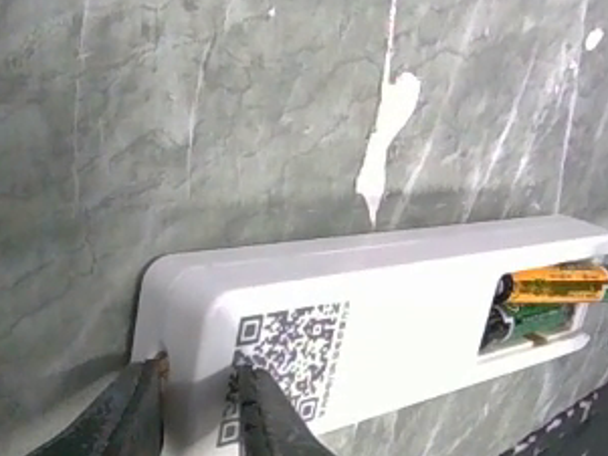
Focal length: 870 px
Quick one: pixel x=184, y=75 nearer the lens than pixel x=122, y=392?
Nope
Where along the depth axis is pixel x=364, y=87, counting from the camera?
0.182 metres
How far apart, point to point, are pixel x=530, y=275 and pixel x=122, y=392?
0.121 metres
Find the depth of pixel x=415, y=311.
0.181 metres
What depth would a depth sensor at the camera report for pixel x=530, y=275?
0.213 metres
